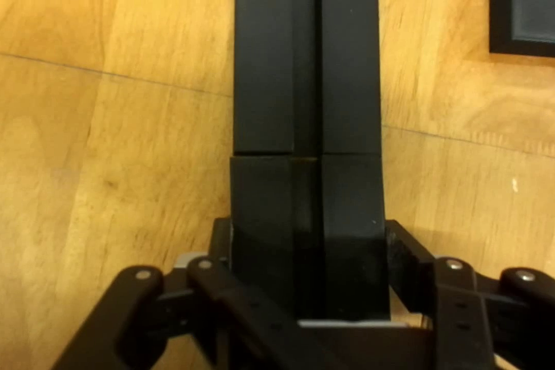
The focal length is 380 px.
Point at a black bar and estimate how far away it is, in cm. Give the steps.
Position in the image: (352, 176)
Opposite edges: (324, 238), (384, 236)
Apparent span = sqrt((384 - 324)^2 + (238 - 236)^2) = 60 px
True span: about 2.5 cm
Depth = focal length * true span / apparent span = 380 * 2.5 / 60 = 15.8 cm
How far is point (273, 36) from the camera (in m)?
0.16
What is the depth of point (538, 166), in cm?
17.9
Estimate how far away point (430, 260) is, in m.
0.13
